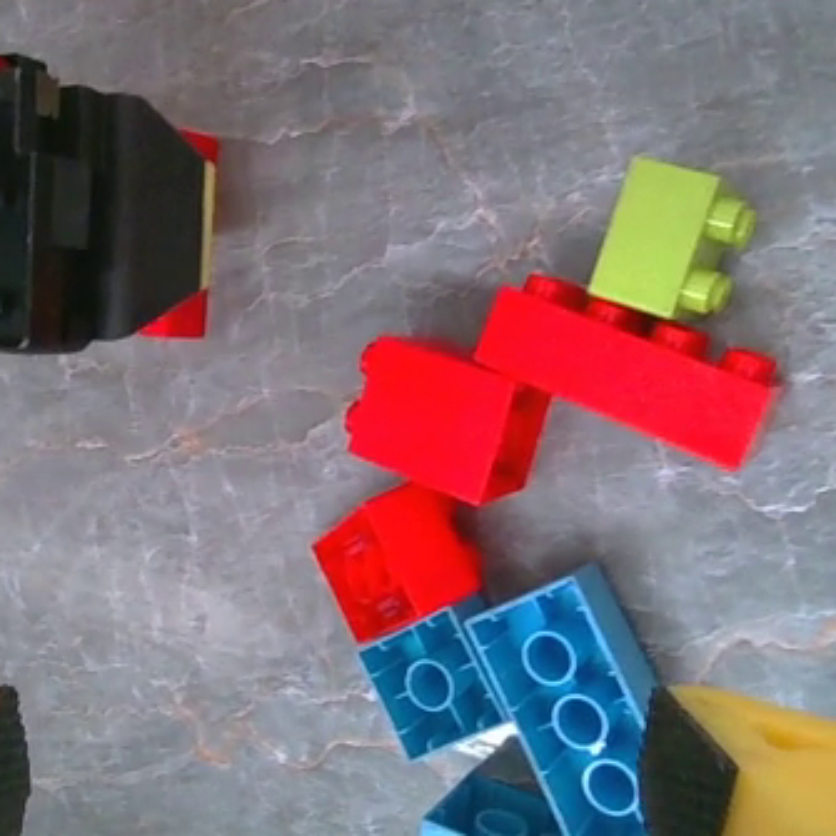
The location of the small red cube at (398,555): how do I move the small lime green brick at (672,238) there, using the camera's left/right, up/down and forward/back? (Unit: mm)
57 mm left, 74 mm down, 33 mm forward
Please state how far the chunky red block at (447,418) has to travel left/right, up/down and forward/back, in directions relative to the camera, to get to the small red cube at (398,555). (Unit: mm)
12 mm left, 34 mm down, 6 mm forward
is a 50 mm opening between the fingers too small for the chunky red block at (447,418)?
no
